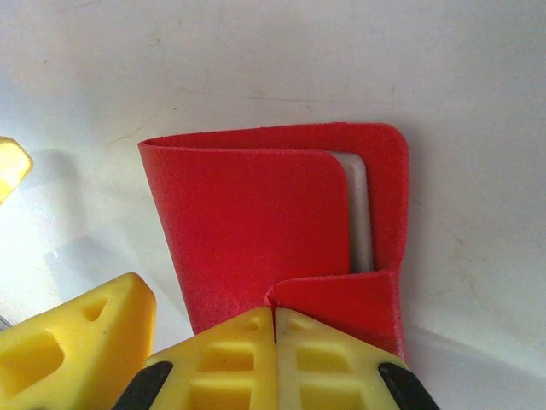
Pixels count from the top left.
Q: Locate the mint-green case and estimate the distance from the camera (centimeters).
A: This photo doesn't show any mint-green case.
